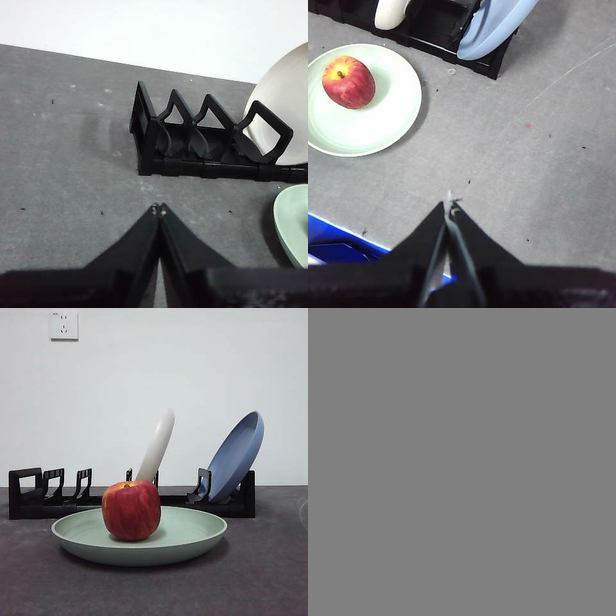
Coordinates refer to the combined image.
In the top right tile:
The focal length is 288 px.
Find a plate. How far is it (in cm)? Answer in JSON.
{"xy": [366, 127], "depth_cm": 44.8}
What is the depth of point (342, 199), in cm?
41.5
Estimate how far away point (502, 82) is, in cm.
48.8
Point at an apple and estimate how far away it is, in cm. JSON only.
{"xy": [348, 81], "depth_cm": 40.3}
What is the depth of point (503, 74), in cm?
49.4
